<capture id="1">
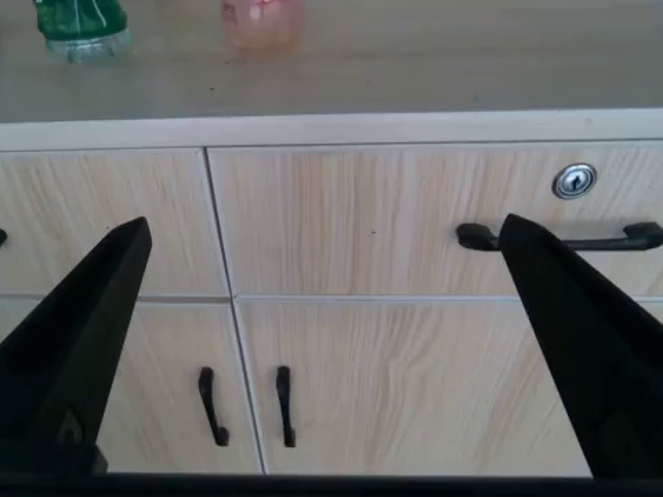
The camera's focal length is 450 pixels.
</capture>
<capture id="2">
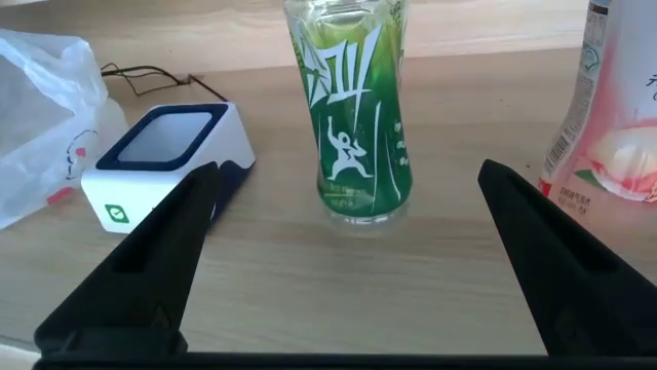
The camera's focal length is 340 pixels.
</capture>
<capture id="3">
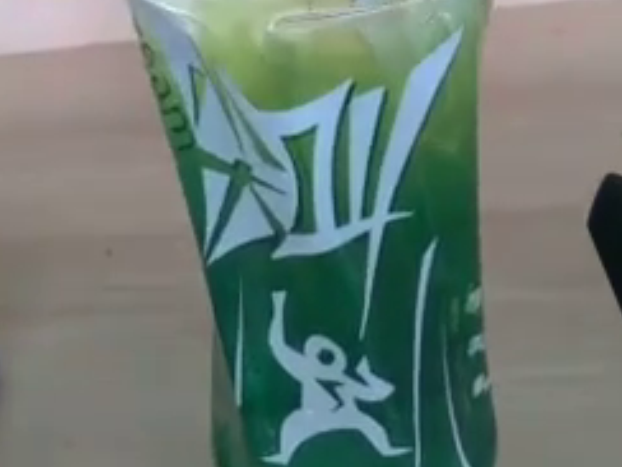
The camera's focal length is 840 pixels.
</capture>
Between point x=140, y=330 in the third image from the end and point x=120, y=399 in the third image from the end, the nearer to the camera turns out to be point x=140, y=330 in the third image from the end.
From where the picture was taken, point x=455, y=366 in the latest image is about 17 centimetres away.
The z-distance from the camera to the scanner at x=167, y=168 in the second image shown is 24 centimetres.
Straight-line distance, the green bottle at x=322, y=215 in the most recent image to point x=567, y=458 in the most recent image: 11 centimetres.
